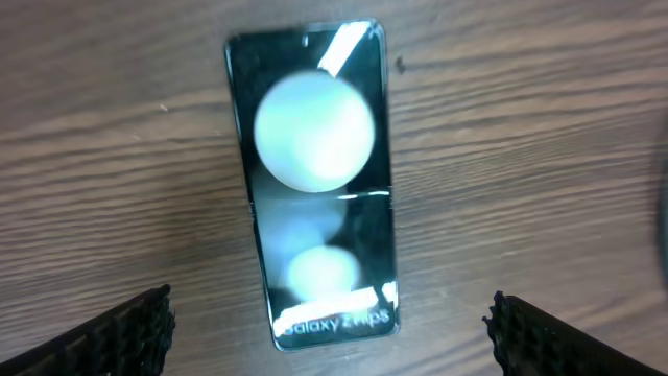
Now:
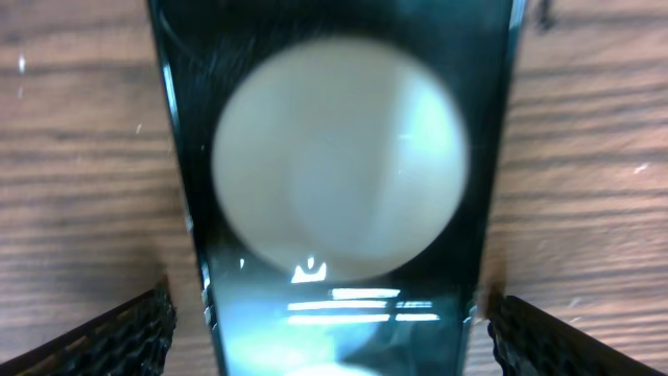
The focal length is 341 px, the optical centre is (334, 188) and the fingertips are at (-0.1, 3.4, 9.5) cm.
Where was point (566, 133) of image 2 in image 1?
[421, 117]
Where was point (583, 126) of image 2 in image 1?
[430, 113]
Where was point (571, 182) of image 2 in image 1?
[431, 141]
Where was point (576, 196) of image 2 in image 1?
[437, 148]
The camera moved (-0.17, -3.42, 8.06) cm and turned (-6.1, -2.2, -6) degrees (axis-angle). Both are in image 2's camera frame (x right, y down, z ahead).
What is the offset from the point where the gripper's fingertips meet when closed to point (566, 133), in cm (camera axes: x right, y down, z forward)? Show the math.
Same point in image 1: (421, 117)
Lens distortion: small
Corrected for the turn = (421, 117) rotated by (6.1, 2.2, 6) degrees = (447, 88)
Disparity in x = 447 − 566 = -119 px
Pixels from centre = 447 − 334 = 113 px
Depth = (focal length × move right − pixels from centre × move ahead) ÷ disparity = (341 × (-0.17) − 113 × 8.06) ÷ (-119) = (-57.97 − 910.78) ÷ (-119) = -968.75 ÷ (-119) = 8.1 cm
Right of the camera = (x − centre x) × depth ÷ focal length = (566 − 334) × 8.1 ÷ 341 = 5.5 cm
Down from the camera = (y − centre y) × depth ÷ focal length = (133 − 188) × 8.1 ÷ 341 = -1.3 cm
Offset = (right, down, depth) − fingertips = (5.5, -1.3, 8.1) − (-0.1, 3.4, 9.5) = (5.6, -4.7, -1.4) cm
Between the fingers? no
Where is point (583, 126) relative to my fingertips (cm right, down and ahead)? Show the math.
Same point in image 1: (430, 113)
Lens distortion: small
Corrected for the turn = (430, 113) rotated by (6.1, 2.2, 6) degrees = (457, 84)
Disparity in x = 457 − 583 = -126 px
Pixels from centre = 457 − 334 = 123 px
Depth = (focal length × move right − pixels from centre × move ahead) ÷ disparity = (341 × (-0.17) − 123 × 8.06) ÷ (-126) = (-57.97 − 991.38) ÷ (-126) = -1049.35 ÷ (-126) = 8.3 cm
Right of the camera = (x − centre x) × depth ÷ focal length = (583 − 334) × 8.3 ÷ 341 = 6.1 cm
Down from the camera = (y − centre y) × depth ÷ focal length = (126 − 188) × 8.3 ÷ 341 = -1.5 cm
Offset = (right, down, depth) − fingertips = (6.1, -1.5, 8.3) − (-0.1, 3.4, 9.5) = (6.2, -4.9, -1.2) cm
Between the fingers? no
